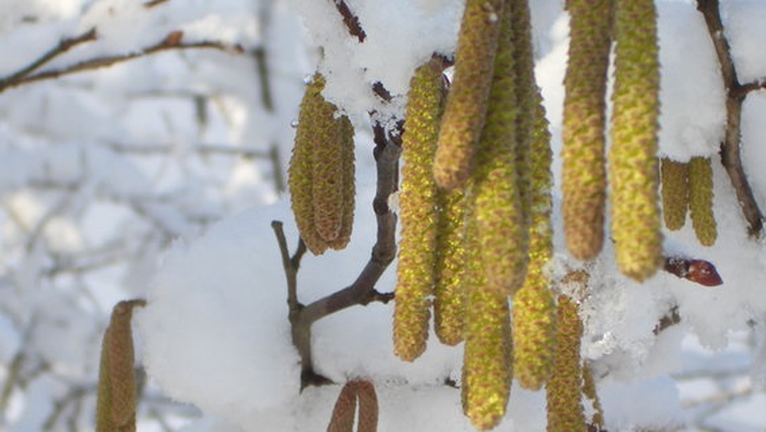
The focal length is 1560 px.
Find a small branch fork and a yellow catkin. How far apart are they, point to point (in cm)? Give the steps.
Small branch fork: at (366, 276), depth ≈ 30.4 cm
Yellow catkin: at (418, 213), depth ≈ 24.3 cm
Difference in the image plane ≈ 1.5 cm
Depth difference = 30.4 - 24.3 = 6.1 cm
Straight-line distance = √(difference in the image plane² + depth difference²) = √(1.5² + 6.1²) = 6.3 cm
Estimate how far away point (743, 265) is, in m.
0.335
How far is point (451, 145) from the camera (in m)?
0.224
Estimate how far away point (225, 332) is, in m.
0.327
